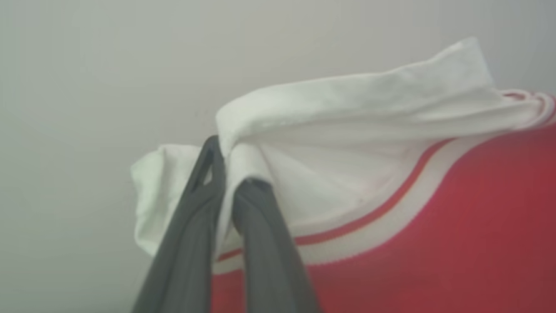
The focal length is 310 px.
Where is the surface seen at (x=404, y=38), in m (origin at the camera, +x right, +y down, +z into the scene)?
(0.167, -0.157, 0.414)

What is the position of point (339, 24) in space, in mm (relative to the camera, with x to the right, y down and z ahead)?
(79, -169, 390)

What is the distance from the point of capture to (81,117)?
35.8cm

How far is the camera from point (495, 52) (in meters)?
0.449

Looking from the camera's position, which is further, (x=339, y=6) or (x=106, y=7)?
(x=339, y=6)

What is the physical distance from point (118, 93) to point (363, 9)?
0.329 metres

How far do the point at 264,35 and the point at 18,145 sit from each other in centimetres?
31.1

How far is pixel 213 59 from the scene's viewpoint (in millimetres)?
372

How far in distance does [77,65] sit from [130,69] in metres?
0.064

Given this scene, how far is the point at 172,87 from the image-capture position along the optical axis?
1.231ft

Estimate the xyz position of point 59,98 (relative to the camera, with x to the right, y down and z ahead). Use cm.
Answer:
(-27.3, -7.1, 34.6)

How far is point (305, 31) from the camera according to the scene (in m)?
0.384

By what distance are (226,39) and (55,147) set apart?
0.239 m

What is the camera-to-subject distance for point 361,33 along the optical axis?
1.316 feet

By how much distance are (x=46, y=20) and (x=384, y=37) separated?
42.1cm

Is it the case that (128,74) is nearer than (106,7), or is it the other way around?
(106,7)

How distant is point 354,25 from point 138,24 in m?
0.271

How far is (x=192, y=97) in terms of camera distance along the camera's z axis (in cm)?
38.5

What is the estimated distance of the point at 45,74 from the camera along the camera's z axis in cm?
33.5

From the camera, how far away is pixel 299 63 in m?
0.399

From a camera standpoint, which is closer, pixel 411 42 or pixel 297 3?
pixel 297 3
